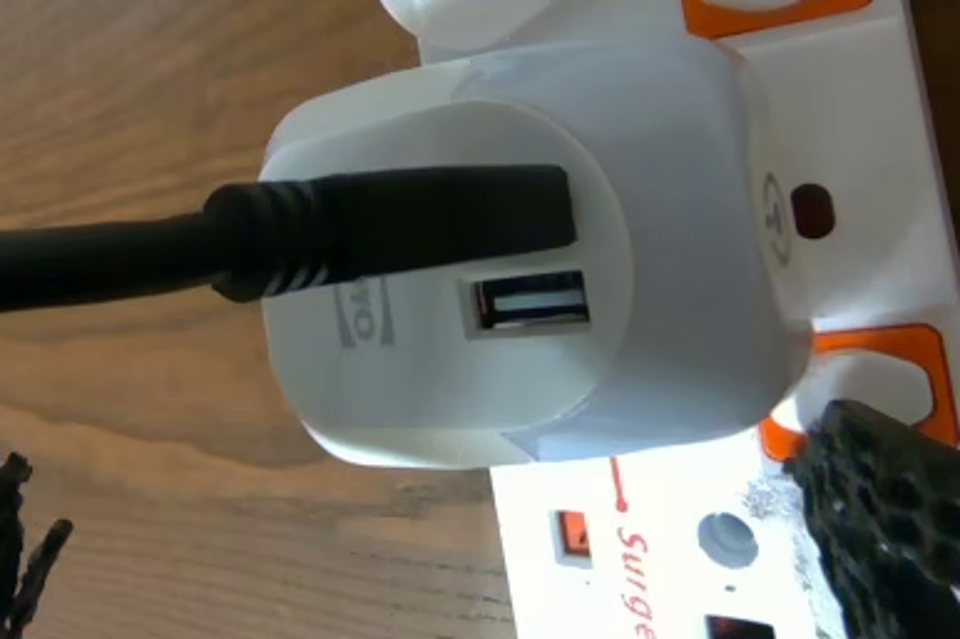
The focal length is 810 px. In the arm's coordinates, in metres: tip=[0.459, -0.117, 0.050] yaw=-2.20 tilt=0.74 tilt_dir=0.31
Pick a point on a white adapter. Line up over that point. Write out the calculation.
White adapter: pixel (528, 282)
Going straight down, the gripper lands at: (401, 490)
Offset right in the picture ~ 0.016 m
Offset up in the picture ~ 0.027 m
Picture right, in the arm's axes = (cos(yaw), sin(yaw)) = (cos(-2.20), sin(-2.20)) = (-0.589, -0.808)
Picture up, in the arm's axes = (-sin(yaw), cos(yaw)) = (0.808, -0.589)
Move = offset right * picture right + offset up * picture up = 0.016 * (-0.589, -0.808) + 0.027 * (0.808, -0.589) = (0.012, -0.029) m
Goal = tip + move = (0.459, -0.117) + (0.012, -0.029) = (0.471, -0.146) m
Distance to move = sqrt(0.012**2 + (-0.029)**2) = 0.031 m
Lined up to begin with (within 0.02 m)? 0.031 >= 0.02, so no
